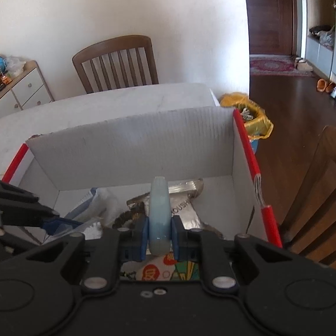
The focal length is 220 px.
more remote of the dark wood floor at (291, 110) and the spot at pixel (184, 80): the dark wood floor at (291, 110)
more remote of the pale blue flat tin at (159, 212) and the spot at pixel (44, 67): the spot at pixel (44, 67)
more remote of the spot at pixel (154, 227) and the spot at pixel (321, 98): the spot at pixel (321, 98)
